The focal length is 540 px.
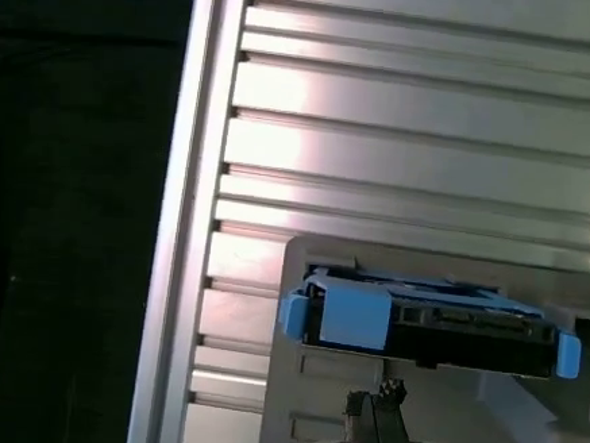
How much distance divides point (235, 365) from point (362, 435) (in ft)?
0.82

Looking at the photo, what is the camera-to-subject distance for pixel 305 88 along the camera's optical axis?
14.63 inches

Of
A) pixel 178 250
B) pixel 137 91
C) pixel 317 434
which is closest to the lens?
pixel 317 434

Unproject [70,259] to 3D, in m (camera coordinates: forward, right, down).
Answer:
(1.222, -0.492, 0.084)

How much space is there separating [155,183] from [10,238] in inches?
13.85

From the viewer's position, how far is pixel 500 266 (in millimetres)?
352

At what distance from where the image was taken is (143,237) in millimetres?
1203

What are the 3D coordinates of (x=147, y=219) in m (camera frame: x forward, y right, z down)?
(1.203, -0.321, -0.005)

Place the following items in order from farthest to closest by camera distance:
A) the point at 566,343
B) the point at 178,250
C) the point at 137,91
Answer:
1. the point at 137,91
2. the point at 178,250
3. the point at 566,343

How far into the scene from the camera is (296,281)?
0.36 meters

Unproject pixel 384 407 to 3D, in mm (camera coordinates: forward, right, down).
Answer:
(153, 26, 53)

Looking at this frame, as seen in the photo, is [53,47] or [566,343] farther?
[53,47]

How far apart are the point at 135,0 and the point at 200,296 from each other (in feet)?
3.43

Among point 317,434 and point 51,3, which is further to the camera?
point 51,3

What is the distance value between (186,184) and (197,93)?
64 millimetres

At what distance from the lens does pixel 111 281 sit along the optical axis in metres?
1.21

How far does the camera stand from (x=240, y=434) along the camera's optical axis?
0.37 metres

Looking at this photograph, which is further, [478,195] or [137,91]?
[137,91]

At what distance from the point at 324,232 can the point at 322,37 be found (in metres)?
0.14

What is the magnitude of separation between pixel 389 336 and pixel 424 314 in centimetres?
1.7

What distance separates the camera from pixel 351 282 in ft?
0.79

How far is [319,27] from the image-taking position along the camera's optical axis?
1.216 feet

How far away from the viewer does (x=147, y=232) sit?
1203mm
